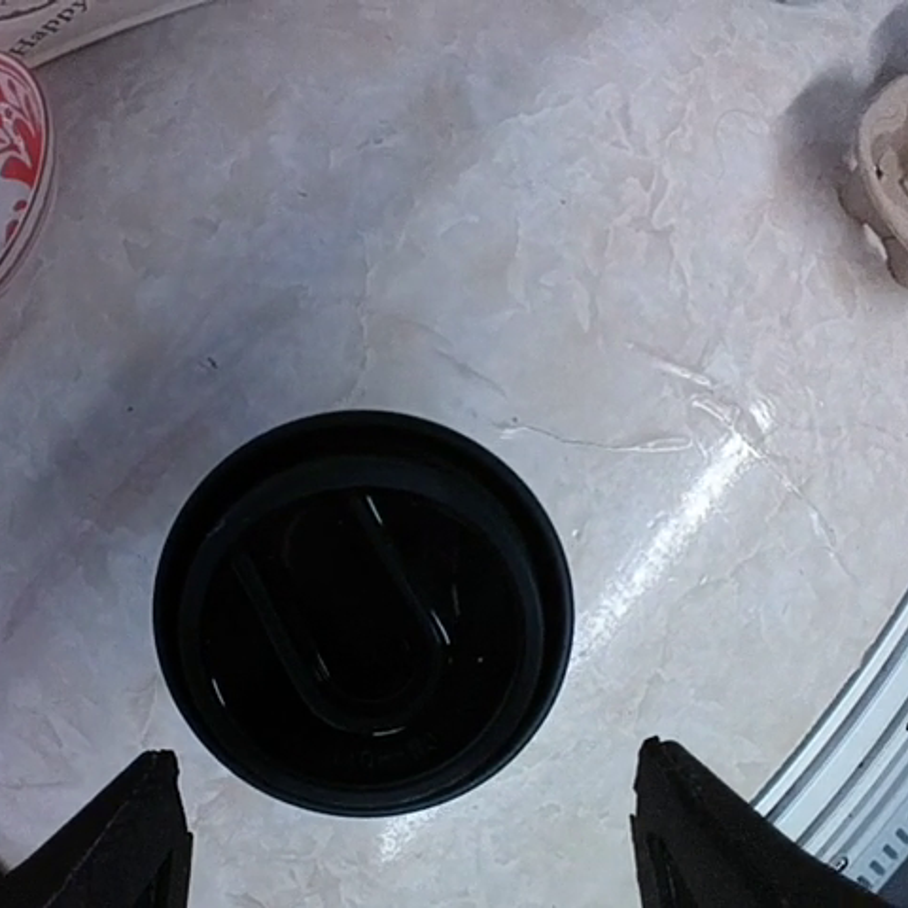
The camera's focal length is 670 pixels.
Edge to edge, the black lid @ (x=364, y=587) spans 8.4 cm.
